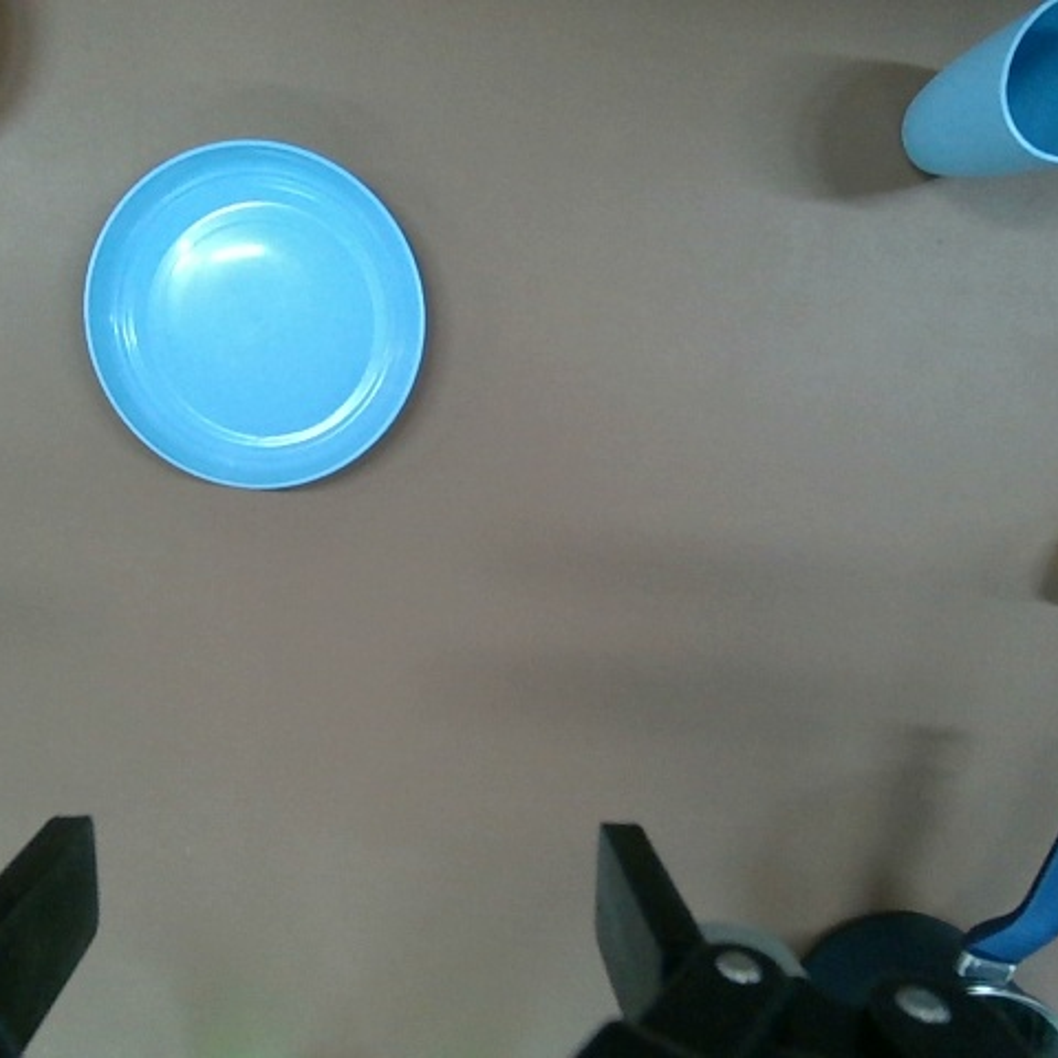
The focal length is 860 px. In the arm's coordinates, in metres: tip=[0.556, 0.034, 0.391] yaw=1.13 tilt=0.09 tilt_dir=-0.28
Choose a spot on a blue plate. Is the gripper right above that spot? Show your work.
Blue plate: pixel (256, 303)
Where the gripper would land: (379, 502)
Gap right in the image ~ -0.071 m
Gap up in the image ~ 0.125 m
Image right, in the arm's axes = (cos(yaw), sin(yaw)) = (cos(1.13), sin(1.13)) = (0.427, 0.904)
Image up, in the arm's axes = (-sin(yaw), cos(yaw)) = (-0.904, 0.427)
Move = gap right * image right + gap up * image up = -0.071 * (0.427, 0.904) + 0.125 * (-0.904, 0.427) = (-0.143, -0.011) m
New position = tip + move = (0.556, 0.034) + (-0.143, -0.011) = (0.413, 0.023) m
Length of the move = sqrt((-0.143)**2 + (-0.011)**2) = 0.143 m
Lined up (within 0.02 m)? 0.143 >= 0.02, so no
